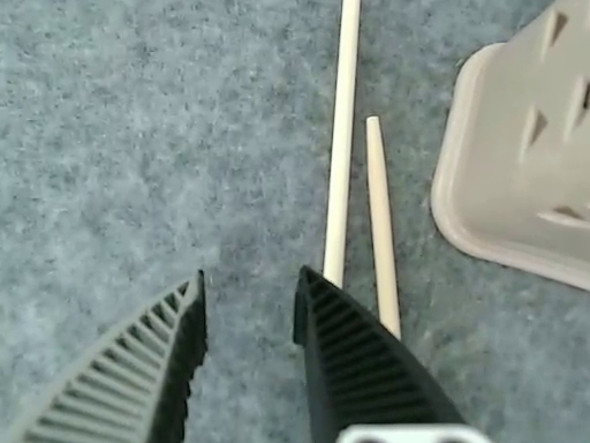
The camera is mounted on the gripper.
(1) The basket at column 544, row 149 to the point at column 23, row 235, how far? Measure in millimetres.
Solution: I'd say 144 mm.
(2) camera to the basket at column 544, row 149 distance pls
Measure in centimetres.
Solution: Its depth is about 13 cm.
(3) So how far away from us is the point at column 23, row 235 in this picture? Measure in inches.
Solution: 6 in from the camera.
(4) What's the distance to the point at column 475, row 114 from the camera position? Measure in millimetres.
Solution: 175 mm, roughly.
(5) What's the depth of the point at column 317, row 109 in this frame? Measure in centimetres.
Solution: Roughly 17 cm from the viewpoint.
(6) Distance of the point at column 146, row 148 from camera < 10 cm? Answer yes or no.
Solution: no
